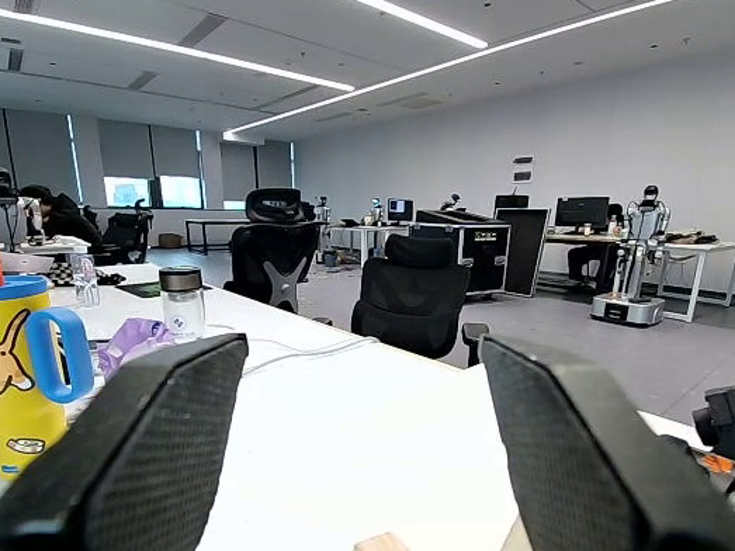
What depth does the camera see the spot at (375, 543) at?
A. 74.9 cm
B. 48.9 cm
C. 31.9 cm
C
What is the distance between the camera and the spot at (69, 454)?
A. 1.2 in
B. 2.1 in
B
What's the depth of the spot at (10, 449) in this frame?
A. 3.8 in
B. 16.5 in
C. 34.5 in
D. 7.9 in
B
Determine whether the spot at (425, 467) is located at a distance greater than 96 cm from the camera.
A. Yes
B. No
B
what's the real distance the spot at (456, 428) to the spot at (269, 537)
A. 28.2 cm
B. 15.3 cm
A
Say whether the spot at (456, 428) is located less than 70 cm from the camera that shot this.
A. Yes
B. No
A
